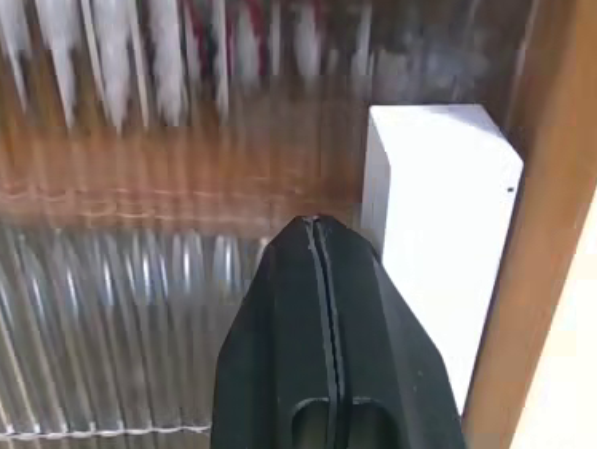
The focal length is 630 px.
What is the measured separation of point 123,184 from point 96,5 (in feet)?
0.102

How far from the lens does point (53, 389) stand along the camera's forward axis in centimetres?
13.9

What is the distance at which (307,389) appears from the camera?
0.227 ft

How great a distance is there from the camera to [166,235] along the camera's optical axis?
116mm

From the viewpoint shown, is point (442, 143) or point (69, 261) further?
point (69, 261)

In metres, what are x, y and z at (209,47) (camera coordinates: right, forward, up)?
(-0.014, 0.097, 0.027)

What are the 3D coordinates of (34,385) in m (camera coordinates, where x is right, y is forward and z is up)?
(-0.059, 0.138, -0.036)

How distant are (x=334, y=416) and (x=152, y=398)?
78 mm

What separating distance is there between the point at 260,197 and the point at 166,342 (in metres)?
0.039

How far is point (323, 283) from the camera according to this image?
0.082 meters

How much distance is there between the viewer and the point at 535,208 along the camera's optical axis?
0.324 feet

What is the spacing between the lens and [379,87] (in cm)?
10.0

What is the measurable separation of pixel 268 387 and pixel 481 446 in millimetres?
75

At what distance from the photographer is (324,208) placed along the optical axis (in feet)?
0.371

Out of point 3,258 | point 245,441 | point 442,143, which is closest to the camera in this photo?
point 245,441

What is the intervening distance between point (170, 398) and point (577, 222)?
9.0 cm

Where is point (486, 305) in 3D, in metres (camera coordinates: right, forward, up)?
(0.029, 0.101, -0.013)

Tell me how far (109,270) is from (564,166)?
0.265 ft

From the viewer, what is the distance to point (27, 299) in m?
0.124

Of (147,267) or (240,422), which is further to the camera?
(147,267)

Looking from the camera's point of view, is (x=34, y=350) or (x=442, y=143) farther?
(x=34, y=350)

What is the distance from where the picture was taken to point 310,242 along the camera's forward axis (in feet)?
0.281

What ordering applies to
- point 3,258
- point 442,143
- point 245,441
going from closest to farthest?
point 245,441, point 442,143, point 3,258
